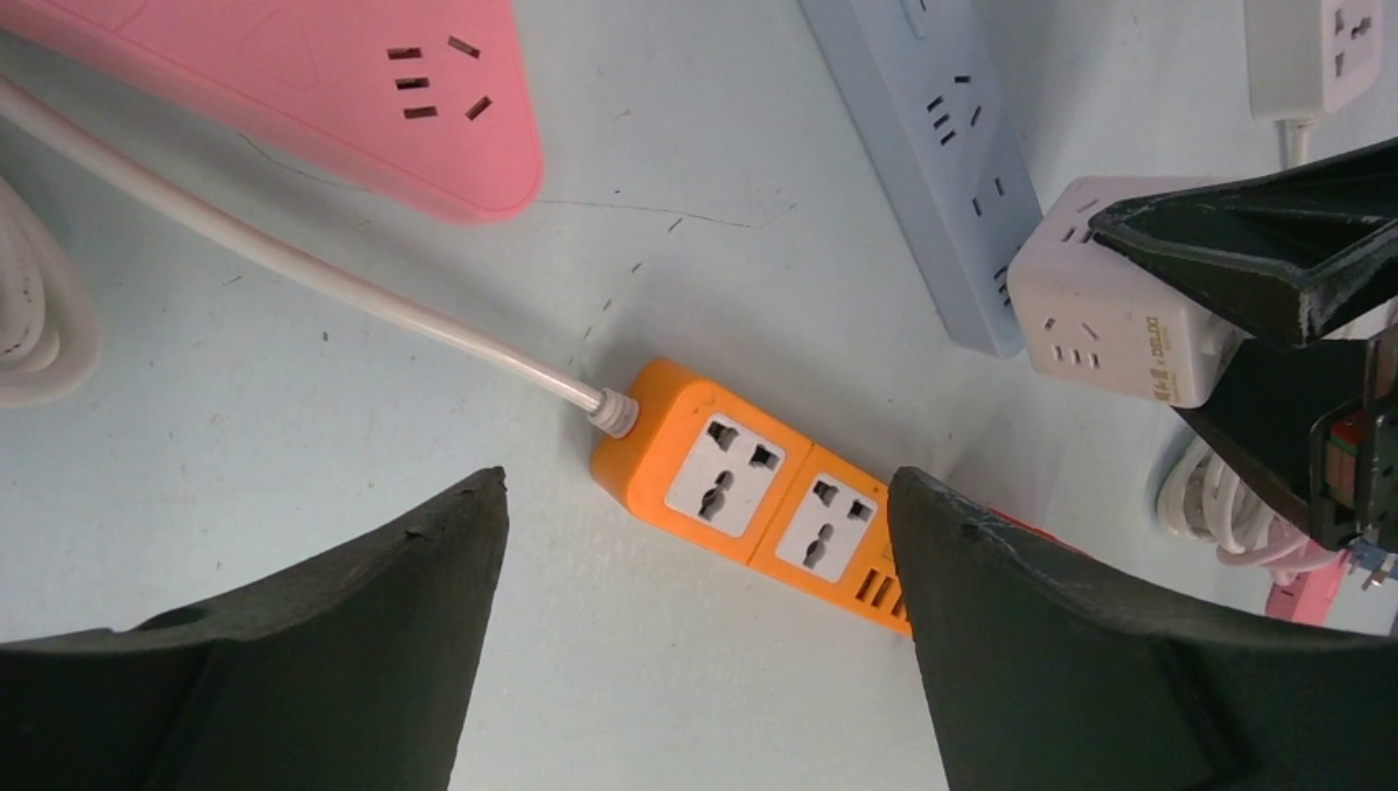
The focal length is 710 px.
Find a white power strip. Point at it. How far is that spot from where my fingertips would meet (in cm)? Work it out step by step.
Where the fingertips would meet: at (696, 487), depth ≈ 14.9 cm
White power strip: at (905, 48), depth ≈ 22.8 cm
Ahead = object depth - fingertip depth = 22.8 - 14.9 = 7.9 cm
Right of the fingertips ≈ 6.7 cm
Down from the fingertips ≈ -13.2 cm
Straight-line distance = √(ahead² + right² + down²) = √(7.9² + 6.7² + (-13.2)²) = 16.8 cm
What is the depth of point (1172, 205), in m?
0.211
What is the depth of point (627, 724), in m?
0.275
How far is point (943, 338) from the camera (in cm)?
30.2
